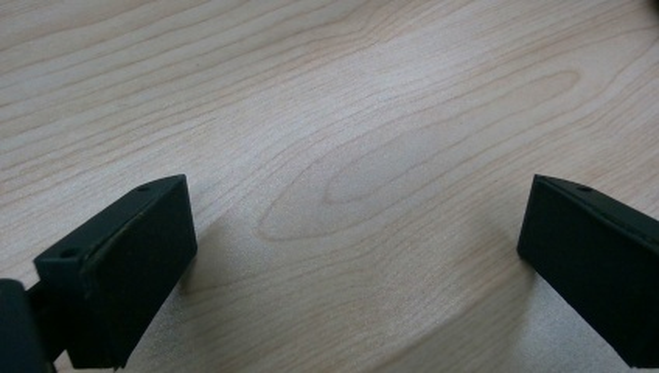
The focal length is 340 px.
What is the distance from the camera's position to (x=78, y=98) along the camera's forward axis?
0.394 ft

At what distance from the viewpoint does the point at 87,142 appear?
4.45 inches

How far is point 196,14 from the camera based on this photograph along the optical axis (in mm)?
138

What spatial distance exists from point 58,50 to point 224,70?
66 mm

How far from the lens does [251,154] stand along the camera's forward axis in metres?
0.113

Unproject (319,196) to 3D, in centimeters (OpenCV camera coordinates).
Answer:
(-0.3, 0.3, 10.8)

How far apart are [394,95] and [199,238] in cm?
8.2

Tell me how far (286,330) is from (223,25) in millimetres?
117

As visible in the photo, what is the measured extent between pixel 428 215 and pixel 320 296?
41mm

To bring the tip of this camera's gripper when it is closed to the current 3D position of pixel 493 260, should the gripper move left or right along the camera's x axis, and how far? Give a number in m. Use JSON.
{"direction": "right", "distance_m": 0.039}

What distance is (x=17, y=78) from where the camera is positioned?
124 mm

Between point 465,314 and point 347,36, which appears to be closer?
point 465,314

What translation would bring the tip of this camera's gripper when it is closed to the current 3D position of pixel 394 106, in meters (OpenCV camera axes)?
(0.013, -0.031, 0.010)

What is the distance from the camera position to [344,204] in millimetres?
107

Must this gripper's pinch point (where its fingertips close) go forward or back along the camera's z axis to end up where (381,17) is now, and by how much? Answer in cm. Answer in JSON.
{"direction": "forward", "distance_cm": 2.7}

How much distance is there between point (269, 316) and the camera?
9.3 centimetres

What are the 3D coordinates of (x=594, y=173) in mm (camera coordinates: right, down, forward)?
(89, -5, 112)

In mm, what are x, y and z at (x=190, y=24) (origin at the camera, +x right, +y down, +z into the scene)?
(-56, -66, 136)

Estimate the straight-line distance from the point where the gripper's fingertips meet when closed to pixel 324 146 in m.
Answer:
0.020

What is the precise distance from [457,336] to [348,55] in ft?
0.338

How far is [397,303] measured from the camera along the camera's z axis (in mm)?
95

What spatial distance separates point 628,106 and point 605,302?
0.312 feet

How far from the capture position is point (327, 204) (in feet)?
0.349
